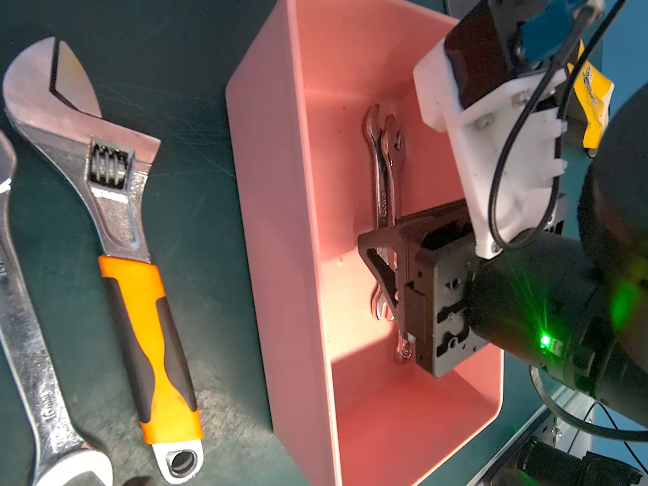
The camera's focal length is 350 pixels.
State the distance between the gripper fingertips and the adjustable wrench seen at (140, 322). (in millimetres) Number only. 119
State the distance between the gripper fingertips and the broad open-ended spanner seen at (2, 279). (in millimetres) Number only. 151
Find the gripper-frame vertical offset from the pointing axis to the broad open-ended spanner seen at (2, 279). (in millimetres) 21 up
